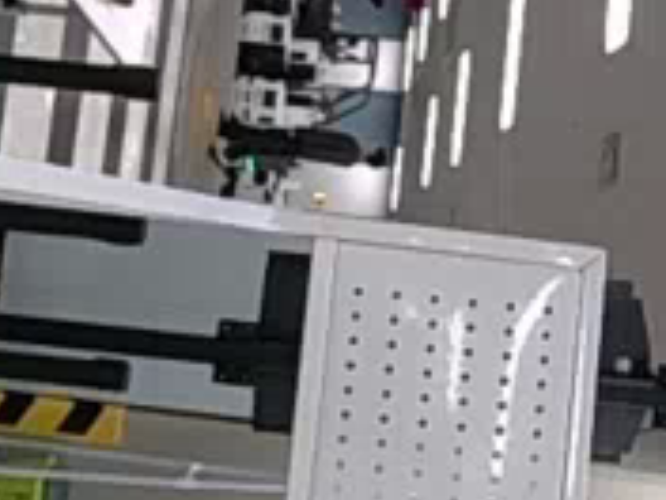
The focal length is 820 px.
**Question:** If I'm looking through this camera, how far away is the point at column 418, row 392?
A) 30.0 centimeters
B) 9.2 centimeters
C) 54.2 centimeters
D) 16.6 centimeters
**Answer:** C

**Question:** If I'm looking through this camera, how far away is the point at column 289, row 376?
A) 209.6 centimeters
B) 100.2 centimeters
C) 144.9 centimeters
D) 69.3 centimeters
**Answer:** C

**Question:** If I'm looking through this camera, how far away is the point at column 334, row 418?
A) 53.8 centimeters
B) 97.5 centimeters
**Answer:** A

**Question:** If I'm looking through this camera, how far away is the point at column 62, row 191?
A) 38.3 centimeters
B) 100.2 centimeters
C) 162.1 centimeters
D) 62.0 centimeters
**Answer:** A

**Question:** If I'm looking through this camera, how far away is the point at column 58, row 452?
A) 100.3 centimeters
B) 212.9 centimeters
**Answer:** B

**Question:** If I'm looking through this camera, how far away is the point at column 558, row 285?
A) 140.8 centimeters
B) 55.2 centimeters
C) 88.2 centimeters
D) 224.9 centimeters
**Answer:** B

